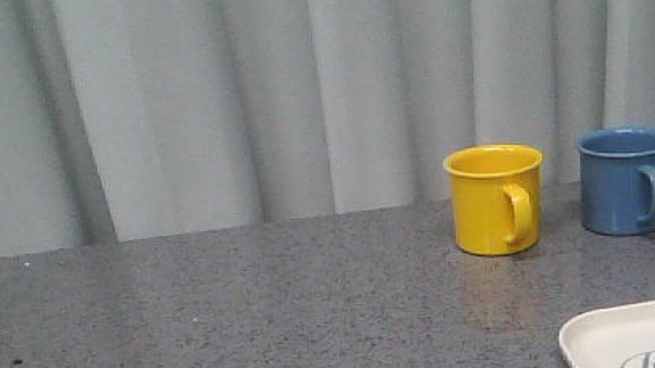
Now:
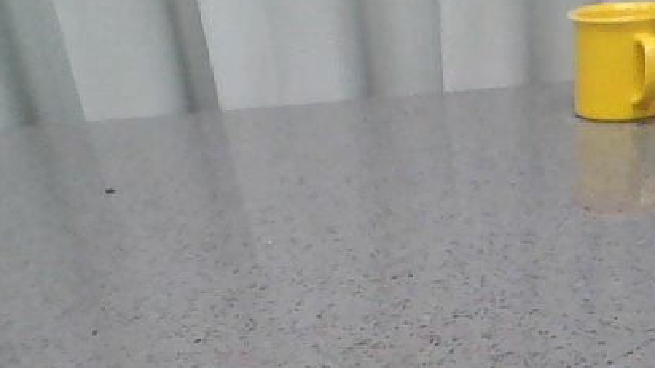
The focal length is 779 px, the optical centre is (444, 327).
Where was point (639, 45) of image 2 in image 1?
[507, 197]
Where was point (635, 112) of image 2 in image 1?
[509, 248]
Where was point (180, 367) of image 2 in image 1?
out of view
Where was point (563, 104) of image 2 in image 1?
[446, 230]
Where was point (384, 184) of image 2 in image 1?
[285, 343]
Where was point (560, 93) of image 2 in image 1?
[443, 215]
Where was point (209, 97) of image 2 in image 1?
[106, 227]
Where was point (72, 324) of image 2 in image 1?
out of view
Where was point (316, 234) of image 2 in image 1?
out of view
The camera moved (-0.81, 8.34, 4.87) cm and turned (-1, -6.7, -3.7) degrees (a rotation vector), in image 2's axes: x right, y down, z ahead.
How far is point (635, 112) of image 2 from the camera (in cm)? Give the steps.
In image 1: (509, 248)
Lens distortion: small
Corrected for the turn = (509, 248) rotated by (1, 6.7, 3.7) degrees = (608, 240)
Disparity in y = 240 - 112 = 128 px
Pixels from centre = 240 - 327 = -87 px
Depth = (focal length · move down - pixels from centre · move ahead) / disparity = (779 · 8.34 - (-87) · 4.87) / 128 = (6496.86 - (-423.69)) / 128 = 6920.55 / 128 = 54.1 cm
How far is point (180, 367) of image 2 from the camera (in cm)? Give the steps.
In image 1: out of view, so can't triangulate
Estimated depth ≈ 29.4 cm
